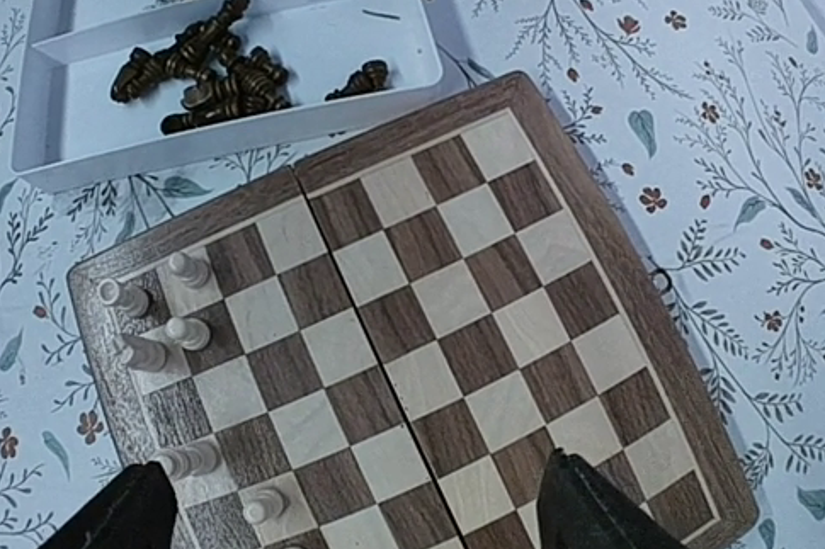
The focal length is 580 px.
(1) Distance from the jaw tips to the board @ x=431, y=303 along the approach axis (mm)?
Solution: 165 mm
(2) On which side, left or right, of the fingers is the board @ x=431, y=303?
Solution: Right
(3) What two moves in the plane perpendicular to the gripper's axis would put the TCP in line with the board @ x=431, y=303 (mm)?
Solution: 41 mm to the right, 76 mm down
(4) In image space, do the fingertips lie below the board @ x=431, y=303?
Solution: Yes
